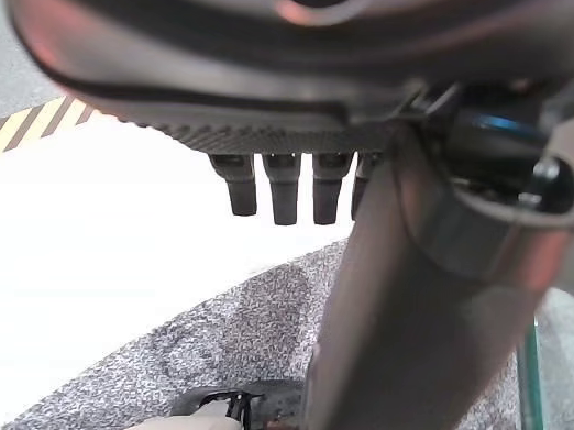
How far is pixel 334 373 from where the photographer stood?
64mm

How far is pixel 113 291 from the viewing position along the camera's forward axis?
481 mm

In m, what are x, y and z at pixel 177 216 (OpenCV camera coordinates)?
(-0.172, 0.003, 0.539)

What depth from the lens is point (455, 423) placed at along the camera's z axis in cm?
6.1

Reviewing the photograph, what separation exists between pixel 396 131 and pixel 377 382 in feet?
0.153

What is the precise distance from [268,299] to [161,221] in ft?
0.686

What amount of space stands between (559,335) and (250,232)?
52.5 centimetres

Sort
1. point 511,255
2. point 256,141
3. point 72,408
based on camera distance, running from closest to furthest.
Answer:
point 511,255 < point 256,141 < point 72,408

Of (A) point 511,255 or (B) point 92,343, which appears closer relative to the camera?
(A) point 511,255

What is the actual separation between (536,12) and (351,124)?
3.0 cm

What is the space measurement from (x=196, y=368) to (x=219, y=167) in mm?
394

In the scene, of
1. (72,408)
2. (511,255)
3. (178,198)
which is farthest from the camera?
(178,198)

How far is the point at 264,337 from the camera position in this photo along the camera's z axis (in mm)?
461

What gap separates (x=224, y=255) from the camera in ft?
1.685

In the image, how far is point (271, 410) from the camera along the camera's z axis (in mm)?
394

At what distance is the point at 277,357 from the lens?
1.473 ft

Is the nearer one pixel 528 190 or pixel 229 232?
pixel 528 190

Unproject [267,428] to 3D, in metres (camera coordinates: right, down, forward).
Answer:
(-0.023, 0.257, 0.389)

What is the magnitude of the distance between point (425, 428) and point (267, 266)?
1.482ft

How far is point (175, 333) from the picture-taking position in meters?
0.459

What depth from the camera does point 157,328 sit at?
18.15 inches

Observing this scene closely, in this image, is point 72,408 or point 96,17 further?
point 72,408

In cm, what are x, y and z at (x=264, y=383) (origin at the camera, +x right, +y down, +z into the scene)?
(-3.0, 21.9, 42.4)
